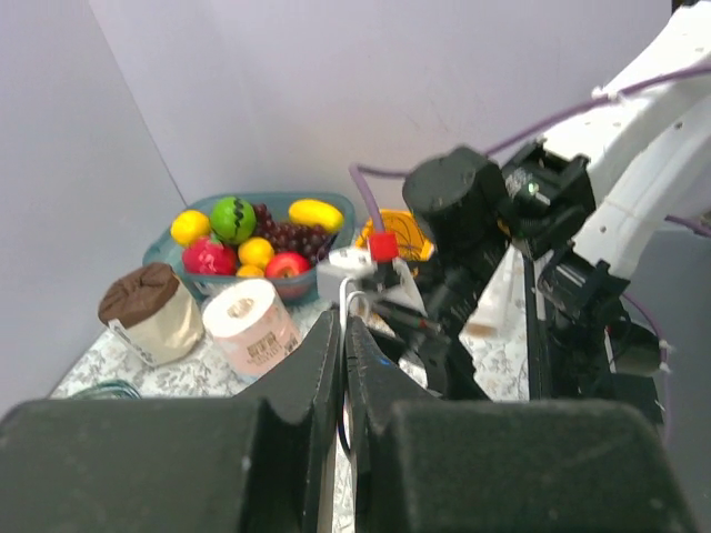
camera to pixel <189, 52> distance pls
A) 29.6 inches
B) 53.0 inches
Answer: A)
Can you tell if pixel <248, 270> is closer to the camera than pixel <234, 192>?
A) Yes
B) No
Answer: A)
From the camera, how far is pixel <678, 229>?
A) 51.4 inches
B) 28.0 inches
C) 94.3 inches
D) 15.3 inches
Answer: B)
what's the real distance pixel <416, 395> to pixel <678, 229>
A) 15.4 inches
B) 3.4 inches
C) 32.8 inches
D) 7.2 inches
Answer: C)
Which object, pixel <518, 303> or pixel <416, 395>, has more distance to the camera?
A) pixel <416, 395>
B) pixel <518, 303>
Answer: B)
